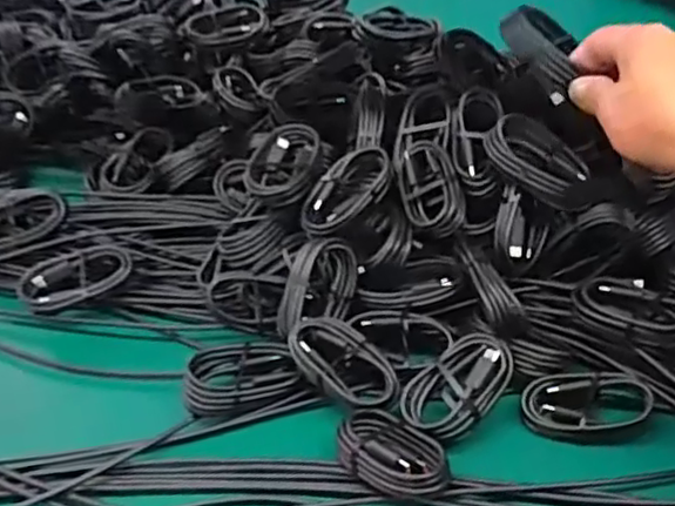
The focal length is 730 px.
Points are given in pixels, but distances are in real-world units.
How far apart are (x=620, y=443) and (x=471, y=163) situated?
0.683 feet

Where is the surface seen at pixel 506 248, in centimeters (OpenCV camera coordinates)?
(11.2, -0.3, 46.7)

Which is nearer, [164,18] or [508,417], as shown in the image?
[508,417]

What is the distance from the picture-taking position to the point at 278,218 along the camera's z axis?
0.523m

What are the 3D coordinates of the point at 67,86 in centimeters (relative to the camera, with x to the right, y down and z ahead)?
(-24.4, -15.3, 76.2)

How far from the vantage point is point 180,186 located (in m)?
0.618

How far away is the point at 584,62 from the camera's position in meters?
0.428

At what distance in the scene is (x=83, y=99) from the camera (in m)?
0.768

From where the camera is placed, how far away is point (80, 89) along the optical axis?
0.765 meters

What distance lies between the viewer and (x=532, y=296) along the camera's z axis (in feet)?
1.556

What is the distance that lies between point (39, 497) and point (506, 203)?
0.320 m

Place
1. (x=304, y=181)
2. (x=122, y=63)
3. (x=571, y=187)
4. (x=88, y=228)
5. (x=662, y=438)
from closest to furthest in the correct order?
(x=662, y=438), (x=571, y=187), (x=304, y=181), (x=88, y=228), (x=122, y=63)

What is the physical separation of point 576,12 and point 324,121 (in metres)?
0.567

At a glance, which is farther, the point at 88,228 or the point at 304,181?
the point at 88,228

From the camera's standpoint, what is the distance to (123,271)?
0.548m

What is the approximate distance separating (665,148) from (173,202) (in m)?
0.394

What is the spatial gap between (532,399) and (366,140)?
0.233 m

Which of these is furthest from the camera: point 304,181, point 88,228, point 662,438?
point 88,228

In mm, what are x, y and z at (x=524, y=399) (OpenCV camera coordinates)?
(111, 87, 415)

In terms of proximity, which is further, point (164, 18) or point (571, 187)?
point (164, 18)

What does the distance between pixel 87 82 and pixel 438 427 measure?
528 millimetres

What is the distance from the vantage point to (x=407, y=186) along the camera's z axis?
0.498m

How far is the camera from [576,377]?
16.26 inches
